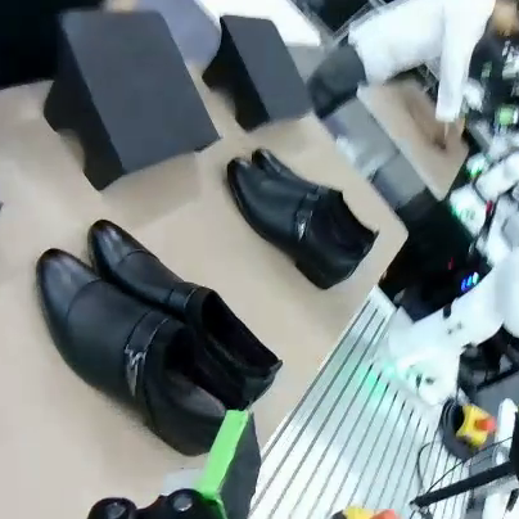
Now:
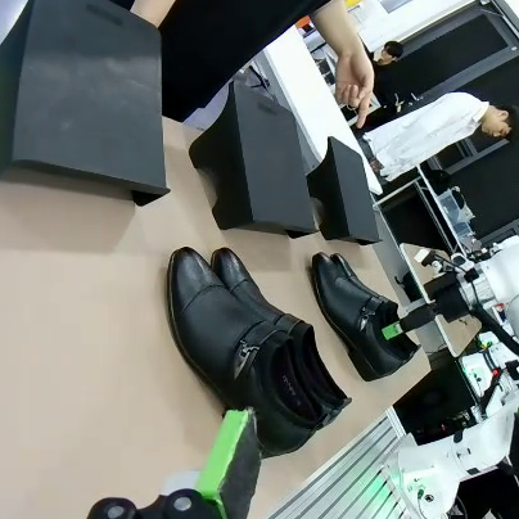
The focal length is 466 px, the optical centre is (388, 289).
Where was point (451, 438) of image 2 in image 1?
[440, 314]
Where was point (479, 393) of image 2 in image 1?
[475, 232]
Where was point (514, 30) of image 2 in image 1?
out of view
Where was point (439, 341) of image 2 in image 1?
[417, 183]
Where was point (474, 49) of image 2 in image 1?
out of view
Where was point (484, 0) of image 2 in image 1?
out of view
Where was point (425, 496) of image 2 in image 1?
[425, 380]
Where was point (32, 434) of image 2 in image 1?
out of view
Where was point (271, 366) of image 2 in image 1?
[164, 368]
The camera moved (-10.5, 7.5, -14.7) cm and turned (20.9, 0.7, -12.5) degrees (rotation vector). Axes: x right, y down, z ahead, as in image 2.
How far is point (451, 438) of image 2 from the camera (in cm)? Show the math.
Same point in image 1: (440, 314)
Lens distortion: too large to triangulate
Depth by eye ~ 110.4 cm
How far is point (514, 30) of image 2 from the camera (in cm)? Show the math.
Same point in image 1: out of view, so can't triangulate
Depth by eye ~ 445.7 cm
